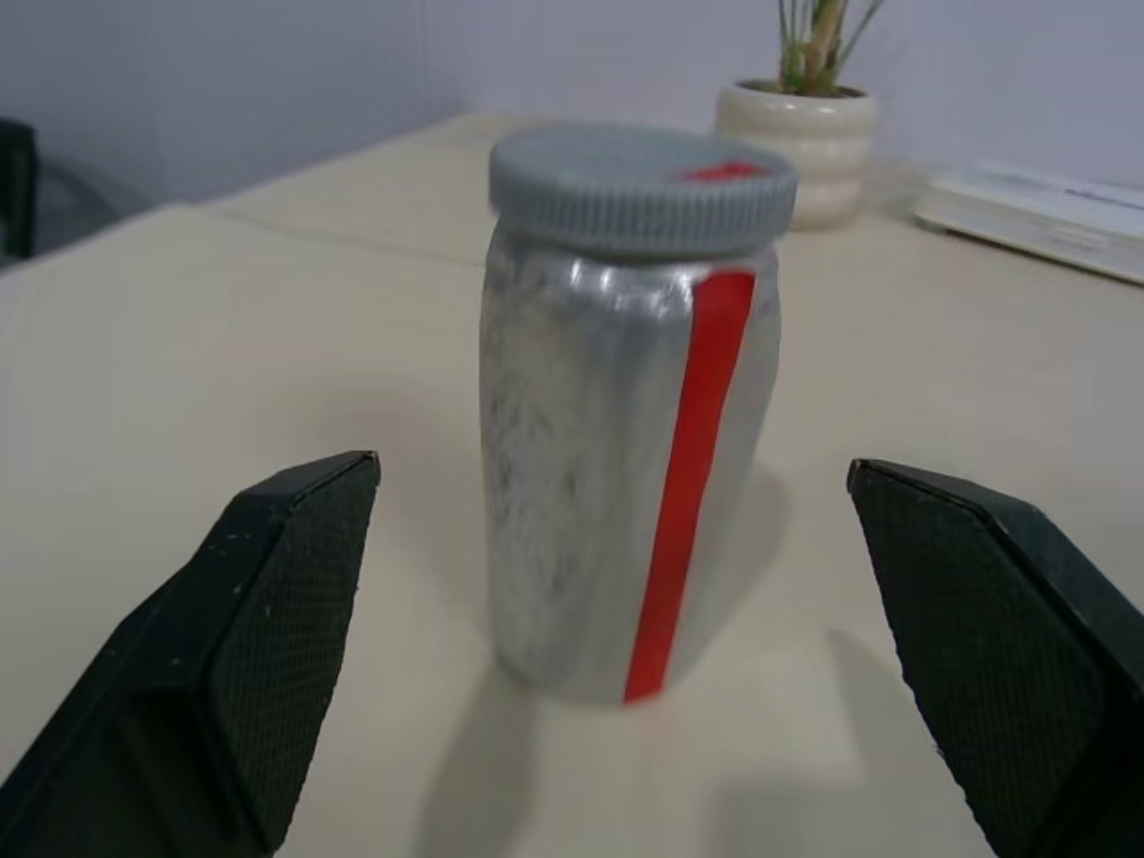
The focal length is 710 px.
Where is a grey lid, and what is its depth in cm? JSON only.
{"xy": [605, 188], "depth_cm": 9.4}
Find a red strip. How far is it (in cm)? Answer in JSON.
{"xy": [724, 294], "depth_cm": 10.0}
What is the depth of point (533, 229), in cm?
10.2
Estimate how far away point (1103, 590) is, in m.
0.07
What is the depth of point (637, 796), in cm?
12.3
